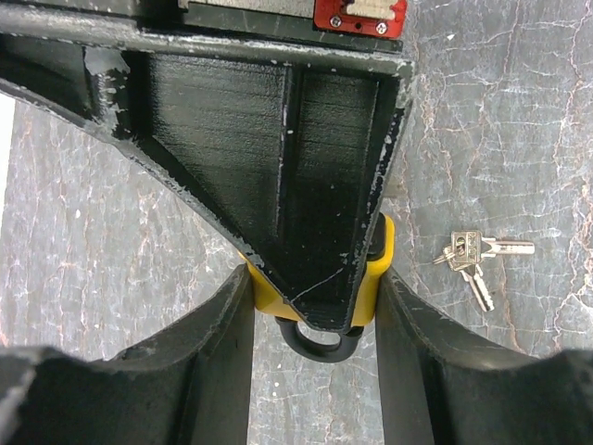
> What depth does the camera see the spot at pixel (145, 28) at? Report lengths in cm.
7.2 centimeters
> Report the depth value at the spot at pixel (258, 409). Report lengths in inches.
11.4 inches
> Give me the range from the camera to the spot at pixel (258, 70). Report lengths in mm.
80 millimeters
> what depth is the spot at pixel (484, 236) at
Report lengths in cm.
20.7 centimeters
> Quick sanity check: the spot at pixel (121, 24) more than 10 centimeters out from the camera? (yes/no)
No
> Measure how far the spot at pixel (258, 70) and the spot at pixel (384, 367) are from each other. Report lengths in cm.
9.0 centimeters
